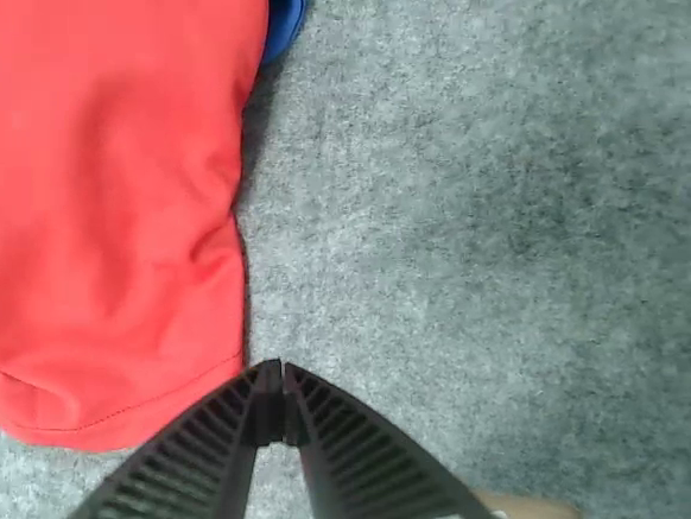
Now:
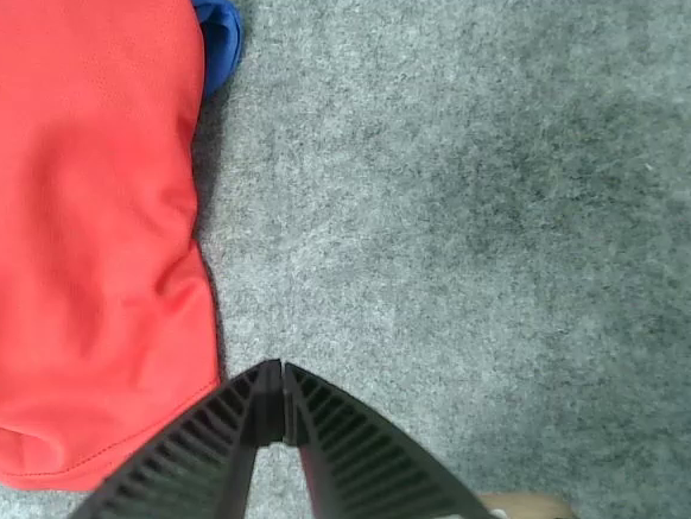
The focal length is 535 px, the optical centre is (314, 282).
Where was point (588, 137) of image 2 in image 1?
[643, 148]
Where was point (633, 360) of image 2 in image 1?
[662, 377]
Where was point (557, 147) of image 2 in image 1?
[611, 156]
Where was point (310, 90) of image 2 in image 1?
[366, 72]
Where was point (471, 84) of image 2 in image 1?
[531, 83]
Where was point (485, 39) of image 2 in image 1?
[550, 38]
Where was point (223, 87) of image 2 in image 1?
[277, 59]
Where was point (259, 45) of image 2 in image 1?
[319, 20]
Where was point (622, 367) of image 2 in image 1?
[650, 383]
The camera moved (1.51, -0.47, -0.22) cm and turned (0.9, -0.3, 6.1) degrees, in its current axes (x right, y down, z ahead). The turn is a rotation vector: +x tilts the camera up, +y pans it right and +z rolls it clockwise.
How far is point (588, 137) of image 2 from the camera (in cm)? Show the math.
Match in image 1: (643, 148)
Lens distortion: small
Corrected for the turn = (643, 148) rotated by (-0.9, 0.3, -6.1) degrees = (630, 122)
Shift in x = 630 - 588 = 42 px
Pixels from centre = 630 - 314 = 316 px
Depth = (focal length * move right - pixels from centre * move ahead) / shift = (535 * 1.51 - 316 * (-0.22)) / 42 = (807.85 - (-69.52)) / 42 = 877.37 / 42 = 20.9 cm
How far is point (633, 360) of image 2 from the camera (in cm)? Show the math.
Match in image 1: (662, 377)
Lens distortion: small
Corrected for the turn = (662, 377) rotated by (-0.9, 0.3, -6.1) degrees = (675, 348)
Shift in x = 675 - 633 = 42 px
Pixels from centre = 675 - 314 = 361 px
Depth = (focal length * move right - pixels from centre * move ahead) / shift = (535 * 1.51 - 361 * (-0.22)) / 42 = (807.85 - (-79.42)) / 42 = 887.27 / 42 = 21.1 cm
